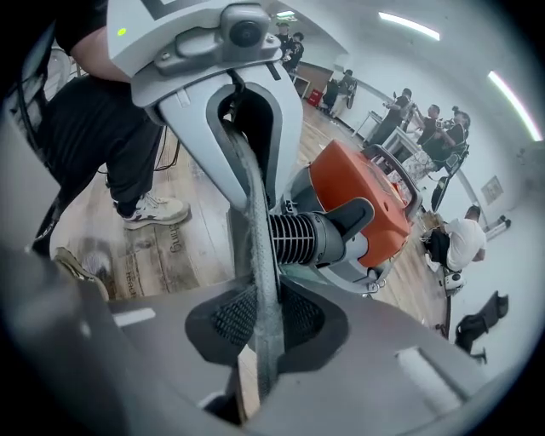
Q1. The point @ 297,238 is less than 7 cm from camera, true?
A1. no

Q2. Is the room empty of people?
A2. No, several people are there.

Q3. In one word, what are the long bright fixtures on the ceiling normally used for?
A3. Lighting

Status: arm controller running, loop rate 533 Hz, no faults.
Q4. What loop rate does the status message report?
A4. The reported loop rate is 533 Hz.

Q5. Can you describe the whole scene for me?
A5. This is a wide, fisheye view of an indoor room with a wood-look floor and pale walls. In the middle, near the gripper, is an orange machine with a black ribbed connector, and someone in dark trousers stands close by on the left. Several other people are standing or sitting in the background.

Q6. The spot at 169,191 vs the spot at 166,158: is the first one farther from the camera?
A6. no

